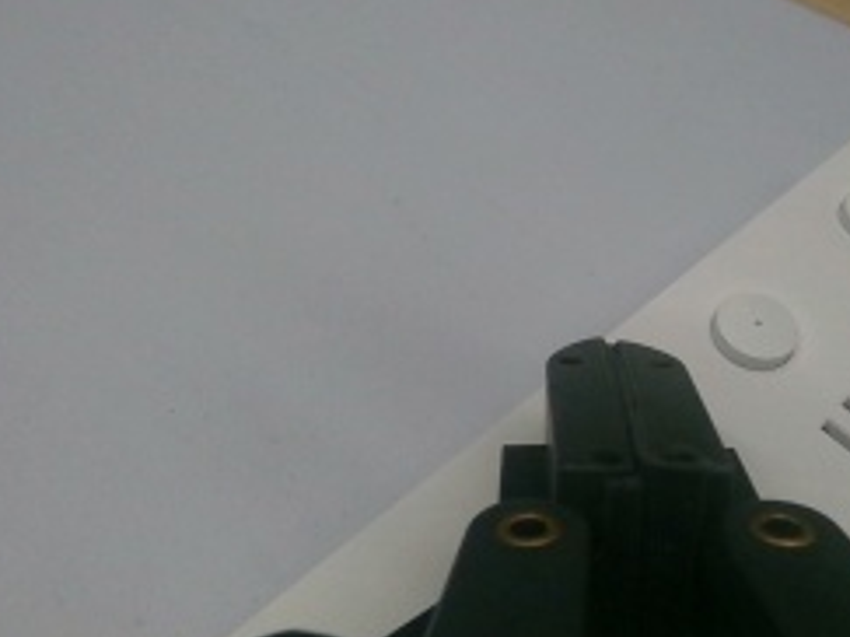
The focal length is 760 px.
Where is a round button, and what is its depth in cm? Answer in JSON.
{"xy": [753, 327], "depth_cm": 12.6}
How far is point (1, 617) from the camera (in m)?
0.121
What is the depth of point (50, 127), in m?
0.187
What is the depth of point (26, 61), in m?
0.201
